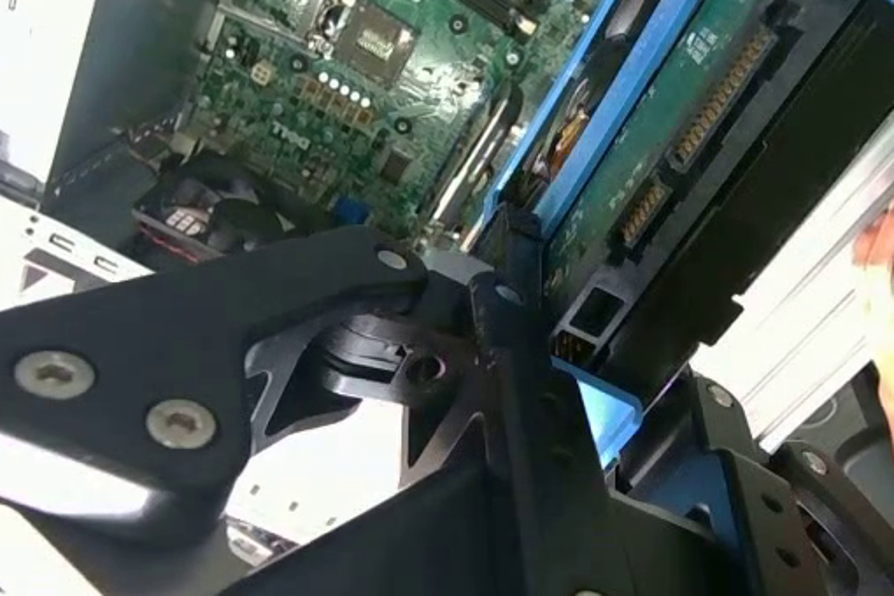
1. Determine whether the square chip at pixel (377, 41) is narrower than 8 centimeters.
Yes
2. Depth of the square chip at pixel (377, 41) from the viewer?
16.8 inches
